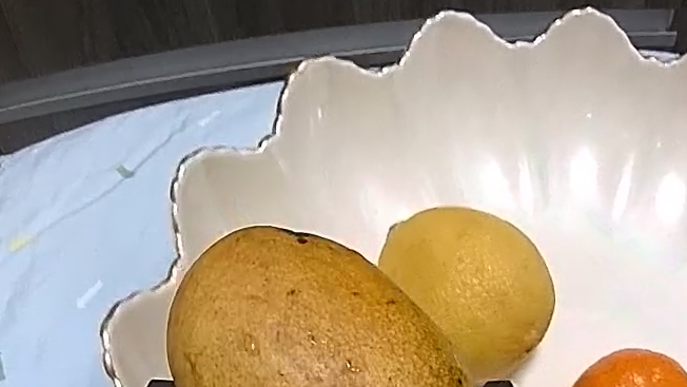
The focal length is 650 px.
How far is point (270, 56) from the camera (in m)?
0.455
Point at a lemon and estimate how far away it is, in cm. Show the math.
Location: (473, 270)
Endpoints: (420, 212), (533, 348)
Span in the image = √((533 − 420)² + (348 − 212)²) = 177 px
Physical span ≈ 5.4 cm
Depth = focal length × physical span / span in the image = 650 × 5.4 / 177 = 19.8 cm
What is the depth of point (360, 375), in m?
0.101
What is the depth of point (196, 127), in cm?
32.0
